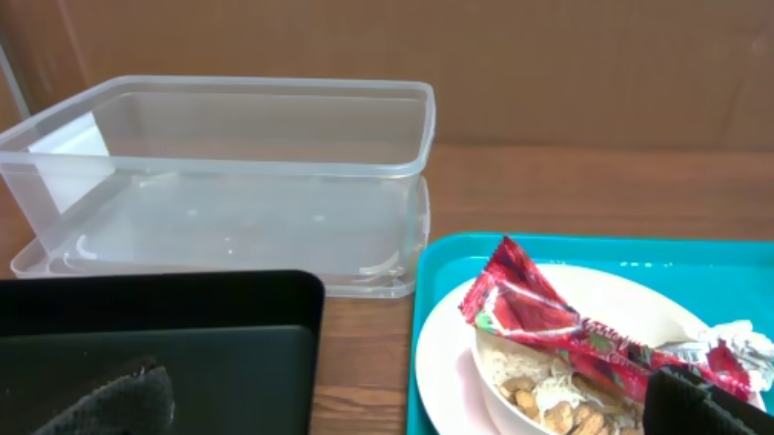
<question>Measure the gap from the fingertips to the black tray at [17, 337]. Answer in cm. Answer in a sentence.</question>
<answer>The distance from the fingertips to the black tray is 35.7 cm.</answer>
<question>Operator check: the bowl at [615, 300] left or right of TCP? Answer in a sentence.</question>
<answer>To center on the bowl, the arm must translate right.</answer>
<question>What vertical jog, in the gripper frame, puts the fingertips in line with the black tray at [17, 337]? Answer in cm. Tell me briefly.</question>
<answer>Move the gripper 15.2 cm down.</answer>
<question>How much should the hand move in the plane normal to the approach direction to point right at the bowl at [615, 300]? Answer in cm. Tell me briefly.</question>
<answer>Go 14.0 cm right and 13.4 cm down.</answer>
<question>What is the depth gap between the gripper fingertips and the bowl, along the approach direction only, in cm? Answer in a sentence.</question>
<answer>Projected onto the approach axis, the distance from the fingertips to the bowl comes to 20.6 cm.</answer>
